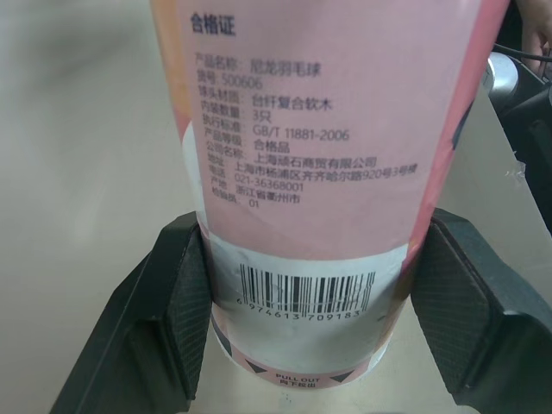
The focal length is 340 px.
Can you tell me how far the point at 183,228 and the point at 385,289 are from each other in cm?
4.4

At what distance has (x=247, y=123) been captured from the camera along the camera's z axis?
5.3 centimetres

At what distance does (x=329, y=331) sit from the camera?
7.1 centimetres

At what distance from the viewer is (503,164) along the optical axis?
15.7cm

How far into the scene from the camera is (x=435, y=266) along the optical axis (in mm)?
71

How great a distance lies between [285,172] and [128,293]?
0.035 meters

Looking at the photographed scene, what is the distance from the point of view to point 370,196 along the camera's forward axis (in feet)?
0.184

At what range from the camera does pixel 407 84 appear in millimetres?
50

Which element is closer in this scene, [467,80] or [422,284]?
[467,80]

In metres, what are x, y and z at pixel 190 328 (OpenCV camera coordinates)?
(-0.017, 0.023, 0.066)

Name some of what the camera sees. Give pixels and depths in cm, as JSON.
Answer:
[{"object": "tube", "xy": [319, 172], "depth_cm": 5.4}]

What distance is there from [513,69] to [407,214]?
1.206 feet

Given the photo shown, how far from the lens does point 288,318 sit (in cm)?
6.9

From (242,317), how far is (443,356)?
43 mm

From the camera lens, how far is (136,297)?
0.195 feet

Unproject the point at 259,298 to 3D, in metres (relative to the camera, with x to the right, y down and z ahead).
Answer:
(-0.004, 0.018, 0.068)

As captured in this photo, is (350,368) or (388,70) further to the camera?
(350,368)
